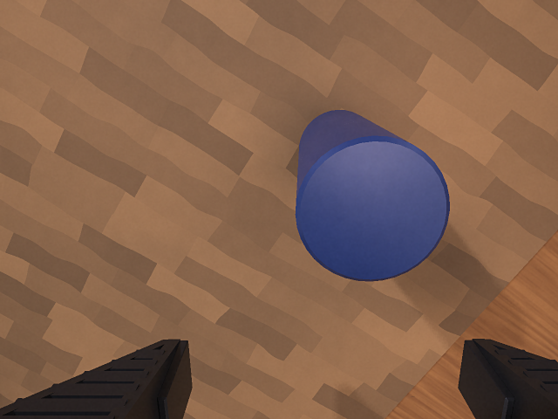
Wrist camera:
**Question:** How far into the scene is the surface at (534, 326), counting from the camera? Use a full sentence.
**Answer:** The surface at (534, 326) is at a depth of 18.1cm.

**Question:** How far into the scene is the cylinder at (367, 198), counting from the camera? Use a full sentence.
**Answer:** The cylinder at (367, 198) is at a depth of 8.1cm.

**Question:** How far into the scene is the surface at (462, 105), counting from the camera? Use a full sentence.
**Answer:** The surface at (462, 105) is at a depth of 15.4cm.

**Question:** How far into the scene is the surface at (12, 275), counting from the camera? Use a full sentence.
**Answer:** The surface at (12, 275) is at a depth of 18.7cm.

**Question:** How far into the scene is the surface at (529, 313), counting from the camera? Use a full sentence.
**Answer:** The surface at (529, 313) is at a depth of 18.0cm.

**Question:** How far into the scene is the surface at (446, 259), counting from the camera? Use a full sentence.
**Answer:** The surface at (446, 259) is at a depth of 17.3cm.

